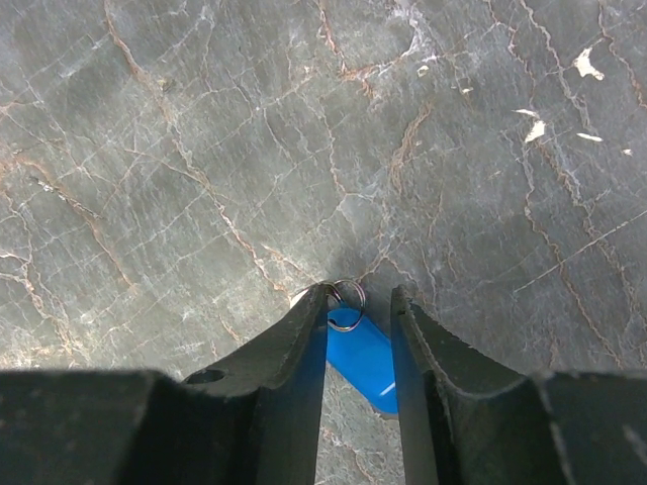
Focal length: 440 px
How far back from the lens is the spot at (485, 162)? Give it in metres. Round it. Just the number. 0.14
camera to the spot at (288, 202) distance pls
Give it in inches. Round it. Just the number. 6
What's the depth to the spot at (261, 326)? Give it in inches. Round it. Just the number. 7
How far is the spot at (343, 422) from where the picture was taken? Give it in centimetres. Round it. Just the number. 17
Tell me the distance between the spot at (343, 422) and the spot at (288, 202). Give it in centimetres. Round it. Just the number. 9
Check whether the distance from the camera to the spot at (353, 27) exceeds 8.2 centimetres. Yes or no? Yes.
